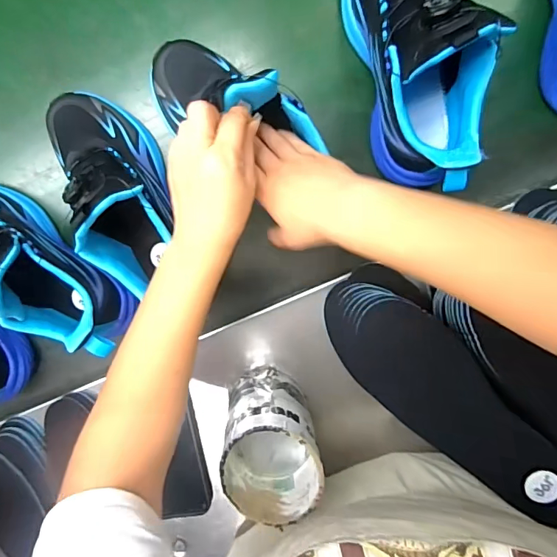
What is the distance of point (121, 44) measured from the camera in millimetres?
438

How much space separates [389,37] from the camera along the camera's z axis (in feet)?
1.200

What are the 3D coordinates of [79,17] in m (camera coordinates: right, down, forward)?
(-0.224, -0.293, 0.424)

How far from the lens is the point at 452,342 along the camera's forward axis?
398mm

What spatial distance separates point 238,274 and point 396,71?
245 mm

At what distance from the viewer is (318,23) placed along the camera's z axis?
445 mm

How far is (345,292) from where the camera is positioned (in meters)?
0.431

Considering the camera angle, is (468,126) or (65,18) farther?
(65,18)

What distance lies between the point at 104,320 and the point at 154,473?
0.161 m

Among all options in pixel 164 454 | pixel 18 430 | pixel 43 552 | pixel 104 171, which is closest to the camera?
pixel 43 552

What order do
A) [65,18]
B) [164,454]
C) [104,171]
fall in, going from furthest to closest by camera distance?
[65,18]
[104,171]
[164,454]

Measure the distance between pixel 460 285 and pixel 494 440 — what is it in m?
0.190

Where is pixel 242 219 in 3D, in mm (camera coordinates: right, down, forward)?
(-30, -46, 325)

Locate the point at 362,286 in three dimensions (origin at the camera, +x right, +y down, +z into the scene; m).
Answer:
(0.070, 0.004, 0.416)

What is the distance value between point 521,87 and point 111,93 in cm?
42.4

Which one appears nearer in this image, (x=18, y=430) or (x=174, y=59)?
(x=174, y=59)

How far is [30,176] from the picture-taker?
46.1 centimetres

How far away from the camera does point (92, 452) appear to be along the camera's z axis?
27.9cm

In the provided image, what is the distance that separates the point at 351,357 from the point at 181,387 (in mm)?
177

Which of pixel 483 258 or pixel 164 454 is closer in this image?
pixel 483 258

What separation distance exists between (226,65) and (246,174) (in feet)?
0.512

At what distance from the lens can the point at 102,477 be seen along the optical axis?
275 mm

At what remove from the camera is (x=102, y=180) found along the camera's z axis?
0.329 meters
